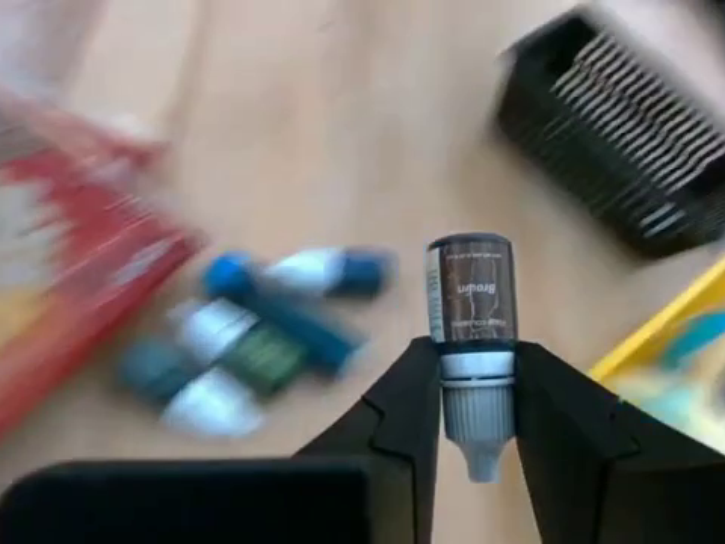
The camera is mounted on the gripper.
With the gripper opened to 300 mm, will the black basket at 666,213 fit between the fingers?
yep
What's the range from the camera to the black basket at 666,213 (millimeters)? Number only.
253
